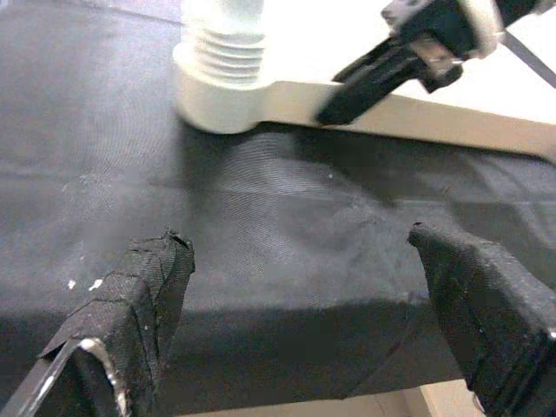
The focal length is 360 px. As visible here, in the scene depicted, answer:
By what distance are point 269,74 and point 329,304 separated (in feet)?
0.462

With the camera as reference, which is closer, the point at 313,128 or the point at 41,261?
the point at 41,261

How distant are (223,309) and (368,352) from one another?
0.294 ft

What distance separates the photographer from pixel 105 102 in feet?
0.686

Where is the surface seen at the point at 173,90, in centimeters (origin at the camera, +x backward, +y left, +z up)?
(-23.1, 7.2, 7.9)

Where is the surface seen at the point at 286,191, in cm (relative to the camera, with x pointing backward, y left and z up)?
(-20.7, -0.3, 1.1)

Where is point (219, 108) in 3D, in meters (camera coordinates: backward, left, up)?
(-0.212, 0.038, 0.062)

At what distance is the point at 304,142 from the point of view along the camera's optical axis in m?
0.237

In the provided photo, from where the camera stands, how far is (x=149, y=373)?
0.075m

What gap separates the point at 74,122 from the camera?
192 mm

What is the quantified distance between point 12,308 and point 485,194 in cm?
29.4

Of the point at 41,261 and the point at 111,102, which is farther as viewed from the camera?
the point at 111,102

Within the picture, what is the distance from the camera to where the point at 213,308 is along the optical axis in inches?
5.99

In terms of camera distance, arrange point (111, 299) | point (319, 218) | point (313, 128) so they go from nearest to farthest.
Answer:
point (111, 299) → point (319, 218) → point (313, 128)

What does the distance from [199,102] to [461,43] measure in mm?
159

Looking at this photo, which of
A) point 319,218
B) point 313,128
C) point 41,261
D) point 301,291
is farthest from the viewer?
point 313,128

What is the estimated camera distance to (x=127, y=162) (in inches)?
7.30

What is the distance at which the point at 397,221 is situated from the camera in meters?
0.219

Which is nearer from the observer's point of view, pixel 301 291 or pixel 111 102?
pixel 301 291

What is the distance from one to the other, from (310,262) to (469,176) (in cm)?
17.2

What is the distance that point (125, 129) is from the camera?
0.200 metres

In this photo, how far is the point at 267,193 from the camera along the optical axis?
201 millimetres

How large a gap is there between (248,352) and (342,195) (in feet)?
0.354
